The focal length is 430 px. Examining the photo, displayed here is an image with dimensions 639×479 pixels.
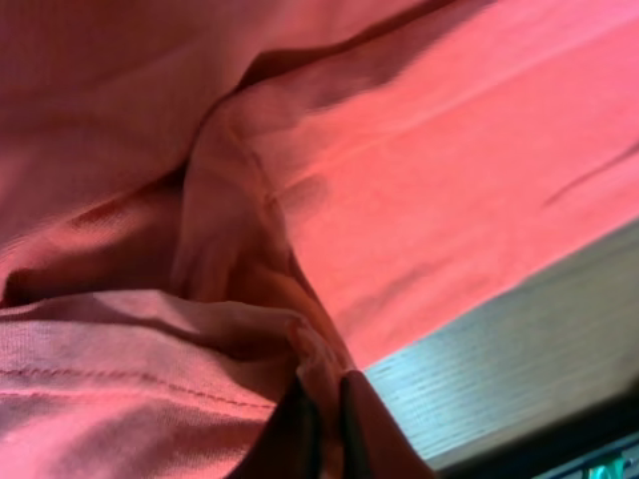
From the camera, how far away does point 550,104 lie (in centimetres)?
15.4

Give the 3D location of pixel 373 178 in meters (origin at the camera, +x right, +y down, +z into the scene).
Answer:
(0.019, -0.021, 0.154)

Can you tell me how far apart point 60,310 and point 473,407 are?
0.650 feet

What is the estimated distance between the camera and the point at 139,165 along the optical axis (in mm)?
132

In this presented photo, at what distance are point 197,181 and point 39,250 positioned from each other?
53 mm

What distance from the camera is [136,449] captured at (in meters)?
0.15

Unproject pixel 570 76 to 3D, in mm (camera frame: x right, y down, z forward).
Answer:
(90, -58, 151)

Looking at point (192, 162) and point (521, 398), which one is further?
point (521, 398)

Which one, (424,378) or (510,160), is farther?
(424,378)

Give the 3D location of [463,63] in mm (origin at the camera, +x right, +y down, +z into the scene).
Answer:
(47, -57, 138)

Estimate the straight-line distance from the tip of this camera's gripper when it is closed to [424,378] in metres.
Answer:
0.13

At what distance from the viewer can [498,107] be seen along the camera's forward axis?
5.94 inches

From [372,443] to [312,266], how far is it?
10.5cm

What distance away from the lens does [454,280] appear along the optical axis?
0.596 feet

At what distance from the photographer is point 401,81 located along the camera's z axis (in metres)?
0.13

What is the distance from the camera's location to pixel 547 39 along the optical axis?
14.2cm

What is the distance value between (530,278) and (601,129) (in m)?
0.07

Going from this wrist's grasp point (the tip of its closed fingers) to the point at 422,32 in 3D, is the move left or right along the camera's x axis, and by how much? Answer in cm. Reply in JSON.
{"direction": "right", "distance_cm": 3.0}

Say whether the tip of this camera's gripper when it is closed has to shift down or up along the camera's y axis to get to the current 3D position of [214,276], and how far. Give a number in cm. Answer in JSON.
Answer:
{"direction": "up", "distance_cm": 2.2}

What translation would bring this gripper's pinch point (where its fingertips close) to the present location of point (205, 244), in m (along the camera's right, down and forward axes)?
(-0.038, -0.032, 0.046)

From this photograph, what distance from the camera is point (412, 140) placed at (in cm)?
15.0

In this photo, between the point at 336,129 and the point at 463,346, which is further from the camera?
the point at 463,346

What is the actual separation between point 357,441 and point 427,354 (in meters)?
0.14

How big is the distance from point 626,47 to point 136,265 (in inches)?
7.37

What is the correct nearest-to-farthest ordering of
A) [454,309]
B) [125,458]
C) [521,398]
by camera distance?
[125,458] → [454,309] → [521,398]

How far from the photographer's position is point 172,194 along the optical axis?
140 mm

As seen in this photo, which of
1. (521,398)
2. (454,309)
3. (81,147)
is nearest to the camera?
(81,147)
